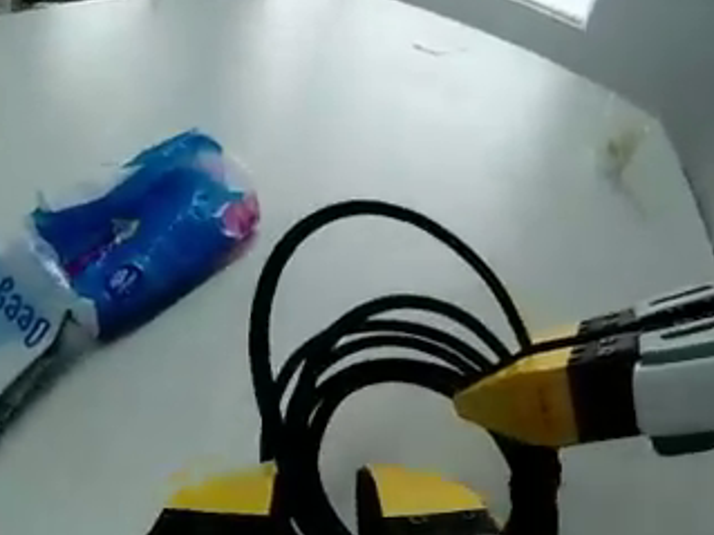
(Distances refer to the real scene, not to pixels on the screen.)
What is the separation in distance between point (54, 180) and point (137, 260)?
137mm

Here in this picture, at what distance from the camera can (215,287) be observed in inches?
9.72

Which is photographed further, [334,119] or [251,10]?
[251,10]

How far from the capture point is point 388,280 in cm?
27.9

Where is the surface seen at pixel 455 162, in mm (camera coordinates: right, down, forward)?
(88, -93, 410)

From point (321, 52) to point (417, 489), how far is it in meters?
0.573

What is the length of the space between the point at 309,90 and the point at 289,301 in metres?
0.293

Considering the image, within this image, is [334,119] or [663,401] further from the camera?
[334,119]

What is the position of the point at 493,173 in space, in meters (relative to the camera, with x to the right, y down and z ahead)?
(0.124, -0.084, 0.412)

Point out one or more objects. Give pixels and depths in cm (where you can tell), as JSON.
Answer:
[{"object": "coiled black cable", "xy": [381, 348]}, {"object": "blue pack", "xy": [151, 229], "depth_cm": 23.2}]

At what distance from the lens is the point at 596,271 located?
0.335m

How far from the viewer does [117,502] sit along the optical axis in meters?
0.154

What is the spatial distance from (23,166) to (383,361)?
12.27 inches

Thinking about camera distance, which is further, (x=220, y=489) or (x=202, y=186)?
(x=202, y=186)

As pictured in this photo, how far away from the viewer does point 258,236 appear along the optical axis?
283mm

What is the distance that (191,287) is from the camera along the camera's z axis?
24.2 centimetres

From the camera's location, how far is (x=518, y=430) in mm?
135

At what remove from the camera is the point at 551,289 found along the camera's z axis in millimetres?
307
